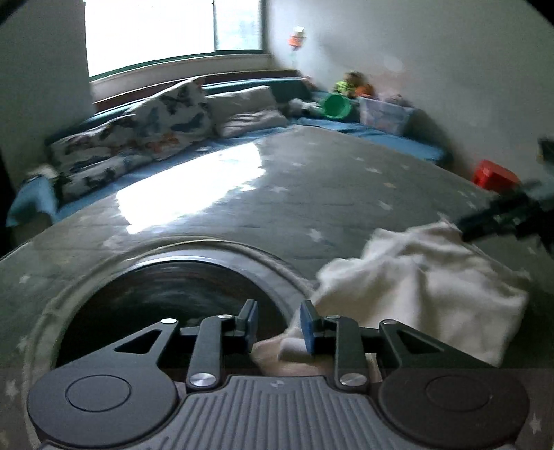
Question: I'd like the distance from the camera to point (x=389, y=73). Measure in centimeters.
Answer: 165.8 cm.

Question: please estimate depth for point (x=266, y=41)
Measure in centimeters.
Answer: It's roughly 239.7 cm from the lens.

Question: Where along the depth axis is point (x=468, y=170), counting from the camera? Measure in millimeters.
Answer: Its depth is about 1528 mm.

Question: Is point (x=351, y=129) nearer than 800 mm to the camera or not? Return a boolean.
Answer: False

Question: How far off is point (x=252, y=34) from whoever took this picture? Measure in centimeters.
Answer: It's roughly 230.8 cm from the lens.

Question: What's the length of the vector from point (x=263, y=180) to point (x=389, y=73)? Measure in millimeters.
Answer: Looks like 2046 mm.

